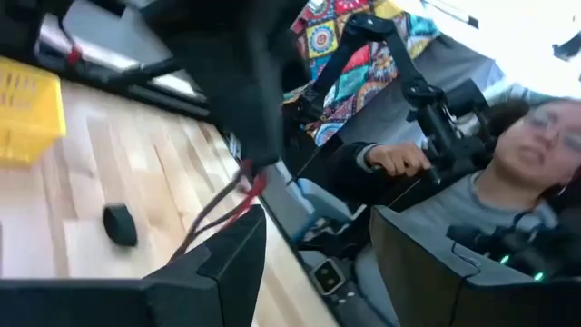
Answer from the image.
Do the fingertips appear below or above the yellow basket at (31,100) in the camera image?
Below
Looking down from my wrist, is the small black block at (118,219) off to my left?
Yes
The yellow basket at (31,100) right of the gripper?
No
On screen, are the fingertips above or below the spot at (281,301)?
Above
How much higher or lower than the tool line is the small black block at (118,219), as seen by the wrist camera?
10.3 cm down
